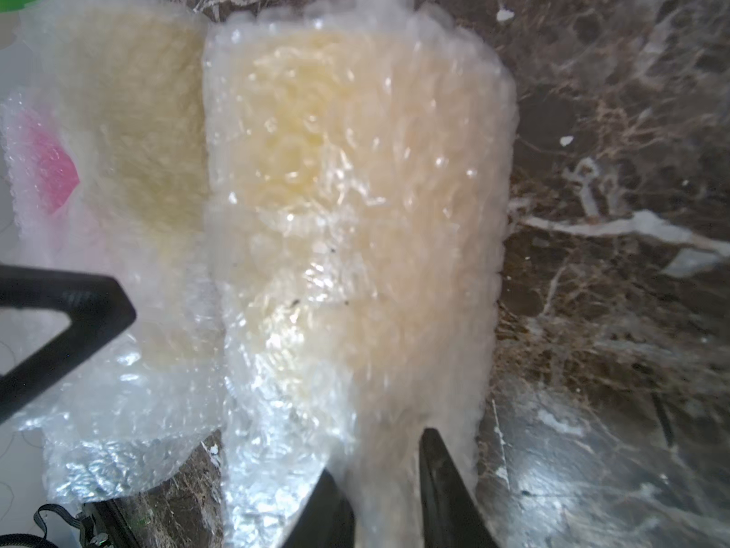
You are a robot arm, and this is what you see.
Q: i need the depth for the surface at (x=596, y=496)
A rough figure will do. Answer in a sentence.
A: The camera is separated from the surface at (x=596, y=496) by 4 inches.
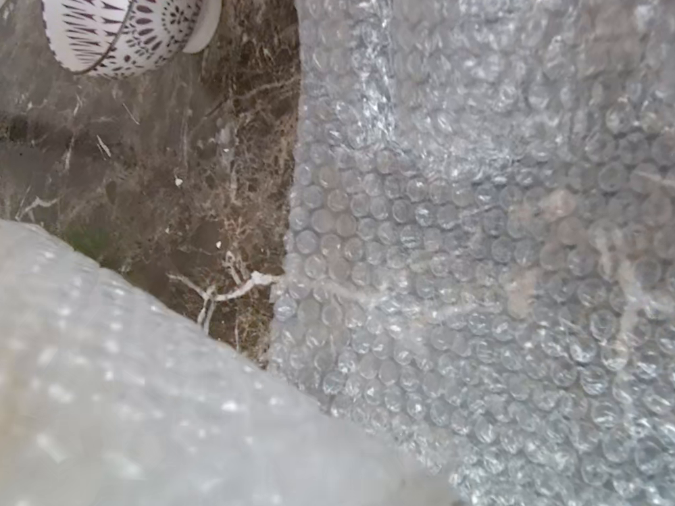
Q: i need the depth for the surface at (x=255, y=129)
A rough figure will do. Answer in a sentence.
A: The camera is separated from the surface at (x=255, y=129) by 11 inches.
